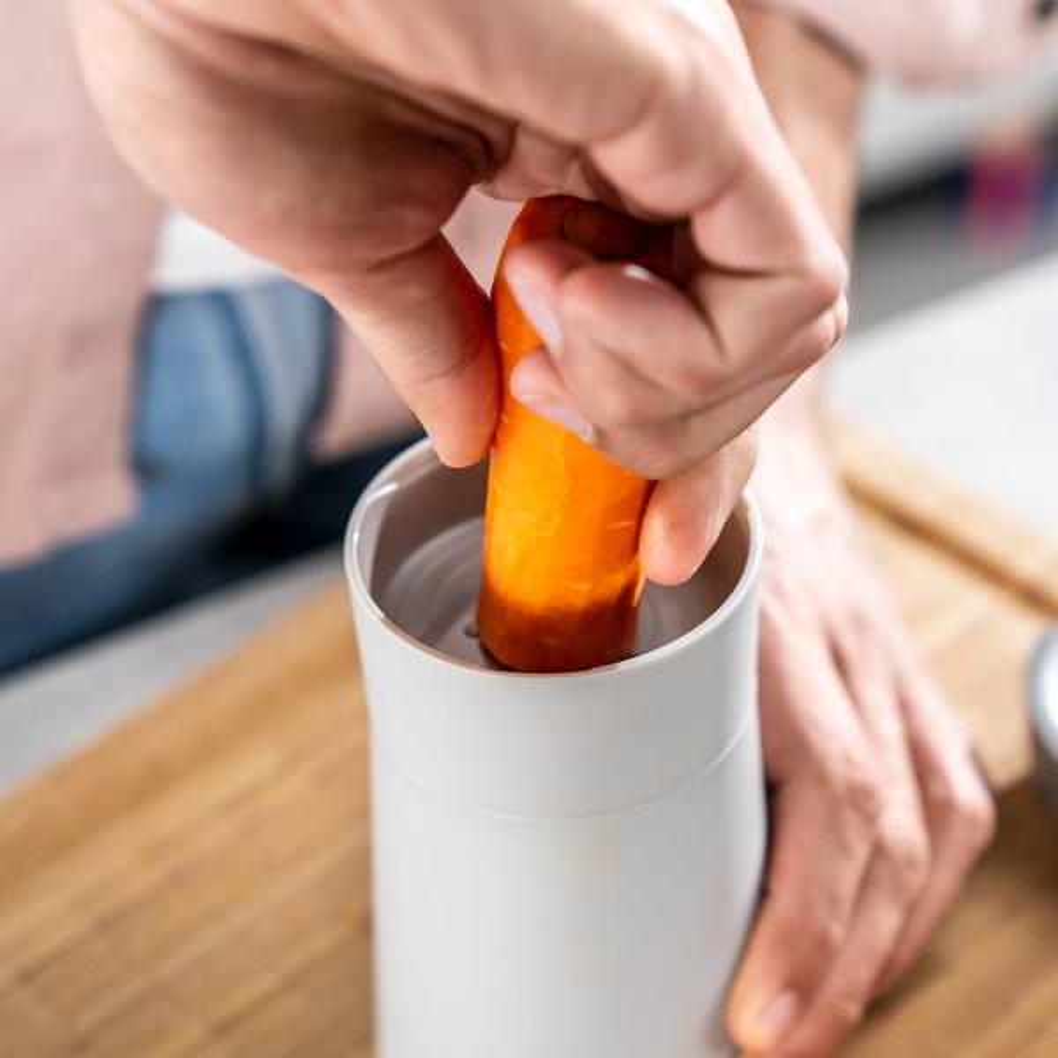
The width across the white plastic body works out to 8.0 cm.
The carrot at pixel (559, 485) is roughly 3.1 cm across.
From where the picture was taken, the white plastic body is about 45.0 cm away.
